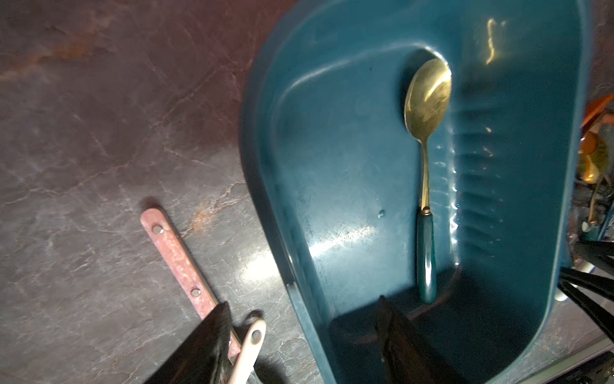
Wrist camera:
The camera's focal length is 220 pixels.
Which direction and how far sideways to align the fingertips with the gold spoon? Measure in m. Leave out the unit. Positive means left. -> -0.082
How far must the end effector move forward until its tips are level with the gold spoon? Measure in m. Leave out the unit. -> 0.091
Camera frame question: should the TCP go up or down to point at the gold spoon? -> up
